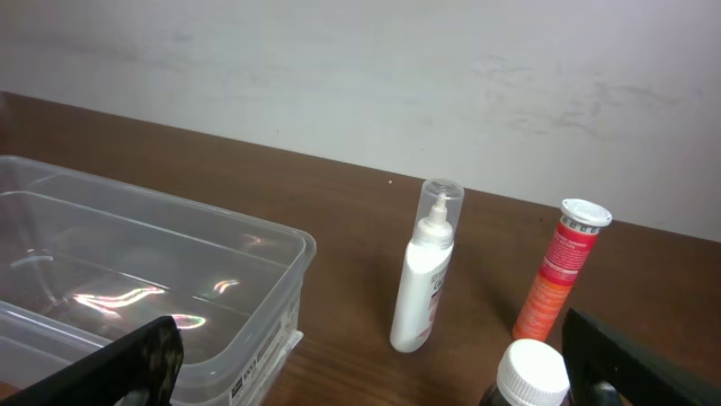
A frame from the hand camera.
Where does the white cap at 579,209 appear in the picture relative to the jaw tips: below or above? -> above
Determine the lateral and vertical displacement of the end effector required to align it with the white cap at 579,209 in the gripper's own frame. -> right by 16.4 cm, down by 4.6 cm
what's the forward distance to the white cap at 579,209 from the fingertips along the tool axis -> 17.2 cm
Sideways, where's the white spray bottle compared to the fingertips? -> right by 5.2 cm
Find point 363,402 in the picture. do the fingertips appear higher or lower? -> higher
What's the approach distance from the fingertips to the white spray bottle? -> 15.8 cm
